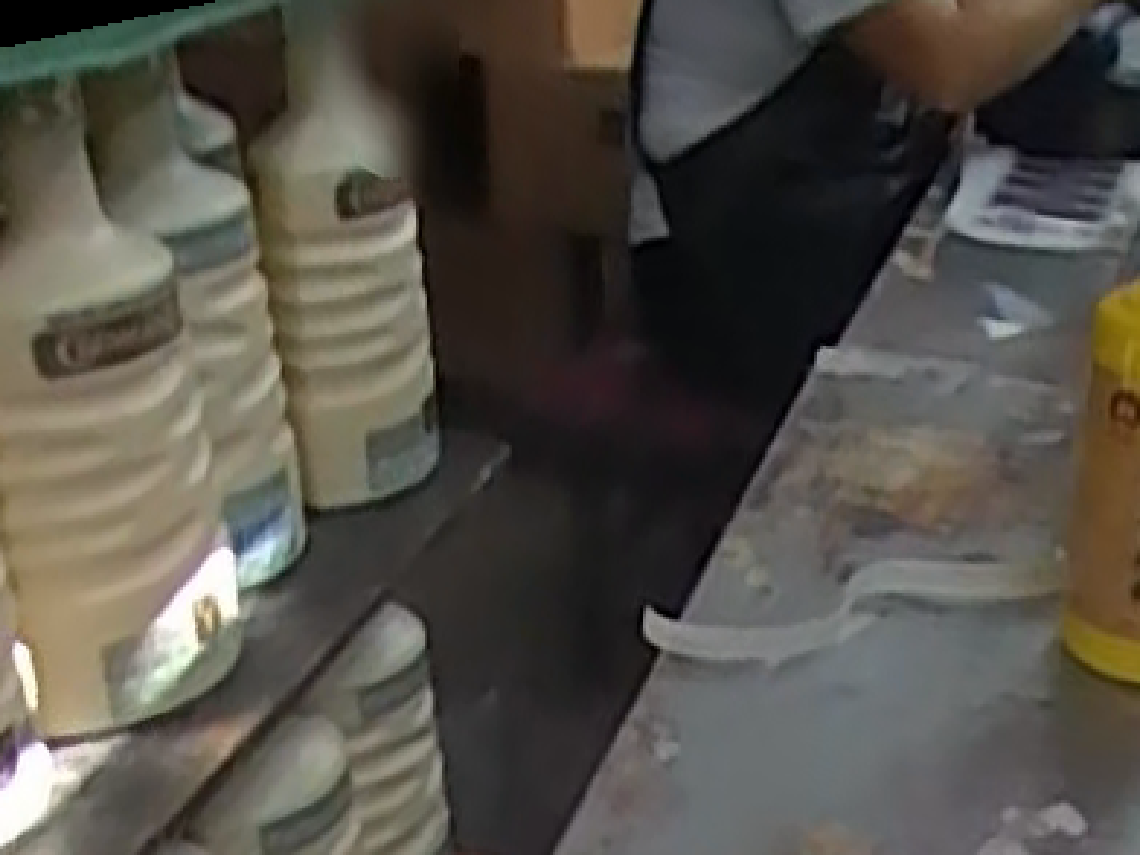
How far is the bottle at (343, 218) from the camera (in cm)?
80.8
